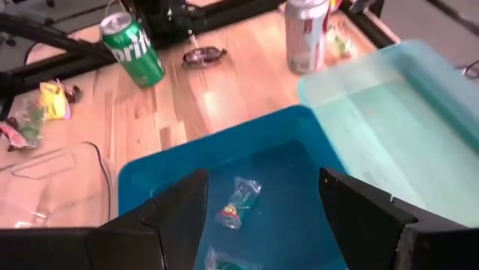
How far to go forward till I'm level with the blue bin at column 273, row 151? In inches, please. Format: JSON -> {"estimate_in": 9.0}
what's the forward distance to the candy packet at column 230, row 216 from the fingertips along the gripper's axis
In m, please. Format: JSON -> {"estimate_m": 0.161}
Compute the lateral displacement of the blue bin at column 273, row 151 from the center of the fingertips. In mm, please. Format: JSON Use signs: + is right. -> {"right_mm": 32}
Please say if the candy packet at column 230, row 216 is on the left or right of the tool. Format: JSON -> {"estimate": "left"}
